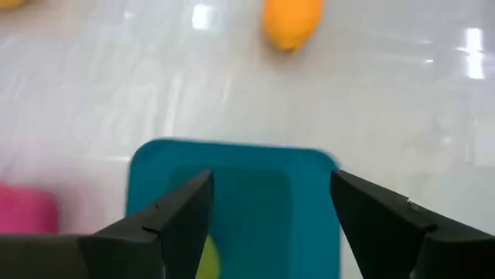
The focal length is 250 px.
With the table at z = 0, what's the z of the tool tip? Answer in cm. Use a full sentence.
To bring its tips level with the table, the hand must descend 10.5 centimeters.
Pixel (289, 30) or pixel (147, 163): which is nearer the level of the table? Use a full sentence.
Of pixel (289, 30) and pixel (147, 163), pixel (289, 30) is lower.
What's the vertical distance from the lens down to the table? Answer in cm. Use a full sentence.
The lens's height over the table is 21.4 centimeters.
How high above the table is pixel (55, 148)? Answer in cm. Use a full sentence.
Relative to the table, the height of pixel (55, 148) is 0.0 centimeters.
